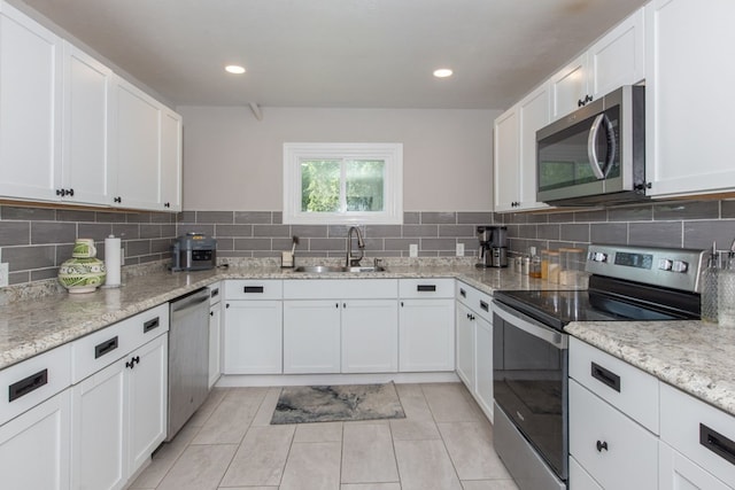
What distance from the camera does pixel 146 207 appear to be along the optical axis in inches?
100.0

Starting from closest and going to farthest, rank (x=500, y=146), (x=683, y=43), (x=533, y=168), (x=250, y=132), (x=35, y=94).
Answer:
(x=683, y=43) → (x=35, y=94) → (x=533, y=168) → (x=500, y=146) → (x=250, y=132)

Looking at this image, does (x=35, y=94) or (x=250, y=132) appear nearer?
(x=35, y=94)

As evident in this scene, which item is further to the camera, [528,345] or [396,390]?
[396,390]

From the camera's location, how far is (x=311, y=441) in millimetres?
2271

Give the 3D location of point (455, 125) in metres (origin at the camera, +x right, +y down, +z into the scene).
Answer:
(0.84, -1.14, 3.66)

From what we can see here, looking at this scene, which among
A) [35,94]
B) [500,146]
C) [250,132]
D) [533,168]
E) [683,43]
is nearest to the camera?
[683,43]

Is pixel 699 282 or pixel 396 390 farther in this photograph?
pixel 396 390

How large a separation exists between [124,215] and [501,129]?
9.34ft

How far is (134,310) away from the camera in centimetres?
173

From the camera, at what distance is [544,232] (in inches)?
113

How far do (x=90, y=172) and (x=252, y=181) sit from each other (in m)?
1.68

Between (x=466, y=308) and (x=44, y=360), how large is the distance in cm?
234

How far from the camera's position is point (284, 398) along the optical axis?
2.84m

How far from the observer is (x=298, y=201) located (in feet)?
11.8

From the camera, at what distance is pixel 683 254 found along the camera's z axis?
1482mm

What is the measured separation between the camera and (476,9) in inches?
77.5

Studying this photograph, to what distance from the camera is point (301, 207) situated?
3604 mm

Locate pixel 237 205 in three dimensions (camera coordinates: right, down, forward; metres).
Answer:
(-1.21, -0.36, 3.56)

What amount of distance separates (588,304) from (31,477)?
214 cm

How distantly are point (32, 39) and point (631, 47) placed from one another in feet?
7.97

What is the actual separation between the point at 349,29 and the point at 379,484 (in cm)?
241

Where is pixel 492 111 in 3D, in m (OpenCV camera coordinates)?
(1.19, -1.27, 3.66)
